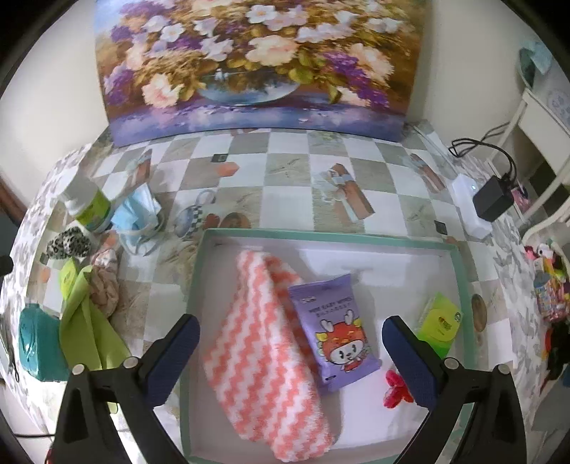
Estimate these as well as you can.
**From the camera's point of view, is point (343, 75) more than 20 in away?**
no

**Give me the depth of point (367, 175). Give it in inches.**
11.6 in

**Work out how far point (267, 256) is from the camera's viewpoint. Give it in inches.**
7.8 in

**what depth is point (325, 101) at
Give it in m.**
0.304 m

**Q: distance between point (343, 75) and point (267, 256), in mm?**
317 mm

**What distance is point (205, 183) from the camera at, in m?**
0.281 m

